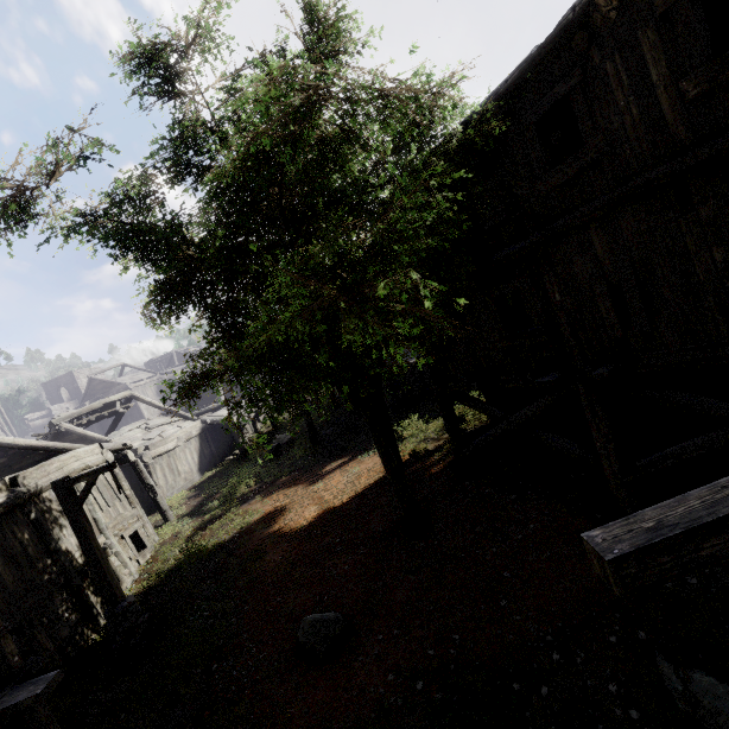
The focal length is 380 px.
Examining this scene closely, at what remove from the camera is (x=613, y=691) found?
513cm

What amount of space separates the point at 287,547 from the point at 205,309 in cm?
770

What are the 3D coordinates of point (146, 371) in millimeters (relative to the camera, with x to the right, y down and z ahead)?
(-28714, 874, 49655)

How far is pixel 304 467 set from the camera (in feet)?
60.2

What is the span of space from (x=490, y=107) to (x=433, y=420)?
1234 cm

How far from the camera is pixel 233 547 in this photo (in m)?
13.1

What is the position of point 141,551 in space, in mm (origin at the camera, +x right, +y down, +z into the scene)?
(-8892, 7467, 14978)

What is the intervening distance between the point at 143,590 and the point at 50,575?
121 inches

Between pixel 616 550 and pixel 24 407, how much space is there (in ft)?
253

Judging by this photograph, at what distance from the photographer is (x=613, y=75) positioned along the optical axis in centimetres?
589

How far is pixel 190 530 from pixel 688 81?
1887 cm

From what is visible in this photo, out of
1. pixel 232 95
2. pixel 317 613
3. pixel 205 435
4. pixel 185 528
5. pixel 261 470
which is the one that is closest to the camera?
pixel 232 95

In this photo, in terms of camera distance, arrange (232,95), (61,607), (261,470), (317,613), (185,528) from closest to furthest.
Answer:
(232,95)
(317,613)
(61,607)
(185,528)
(261,470)

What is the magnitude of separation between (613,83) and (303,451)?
1850 centimetres

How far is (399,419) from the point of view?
19.3m

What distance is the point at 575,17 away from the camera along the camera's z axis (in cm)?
598

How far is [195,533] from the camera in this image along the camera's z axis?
14881 mm

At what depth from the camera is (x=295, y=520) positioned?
13.4 metres

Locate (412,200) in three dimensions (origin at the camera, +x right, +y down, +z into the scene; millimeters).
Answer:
(623, -2137, 4971)

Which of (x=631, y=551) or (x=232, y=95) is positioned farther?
(x=232, y=95)

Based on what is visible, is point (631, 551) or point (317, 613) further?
point (317, 613)

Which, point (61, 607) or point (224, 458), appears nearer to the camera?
point (61, 607)

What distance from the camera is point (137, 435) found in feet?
70.5
